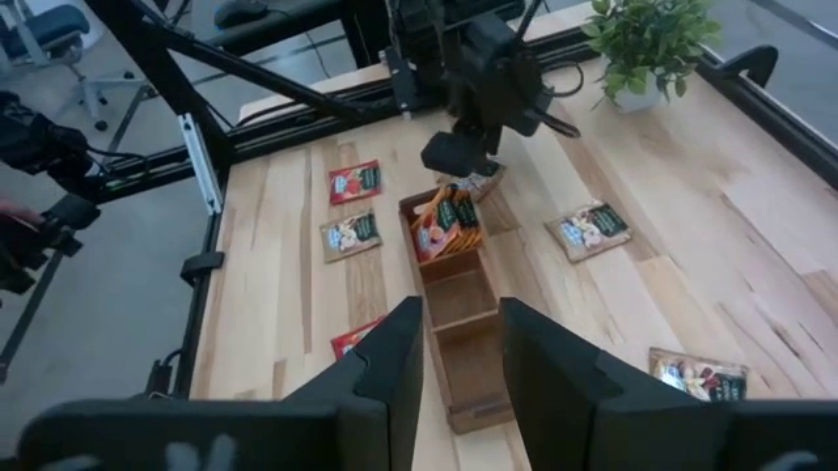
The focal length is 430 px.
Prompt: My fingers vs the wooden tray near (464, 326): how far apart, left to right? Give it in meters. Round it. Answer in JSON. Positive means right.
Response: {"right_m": 0.03}

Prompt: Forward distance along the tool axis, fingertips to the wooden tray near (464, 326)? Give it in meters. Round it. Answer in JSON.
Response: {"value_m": 0.24}

